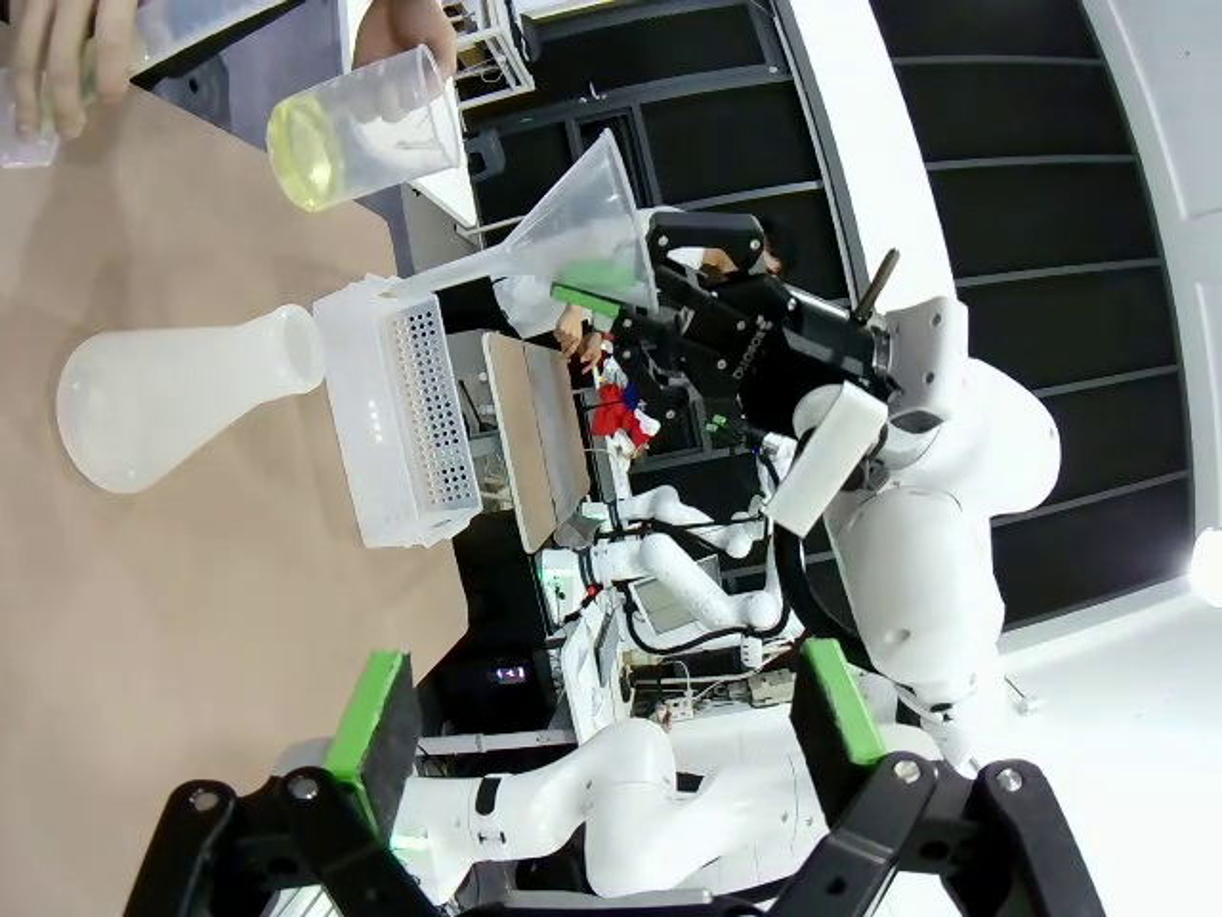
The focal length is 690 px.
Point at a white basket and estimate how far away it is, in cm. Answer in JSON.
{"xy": [409, 371], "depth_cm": 86.5}
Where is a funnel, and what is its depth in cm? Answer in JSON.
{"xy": [579, 239], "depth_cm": 33.1}
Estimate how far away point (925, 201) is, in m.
4.08
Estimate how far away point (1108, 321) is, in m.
3.92
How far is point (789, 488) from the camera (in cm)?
31.7
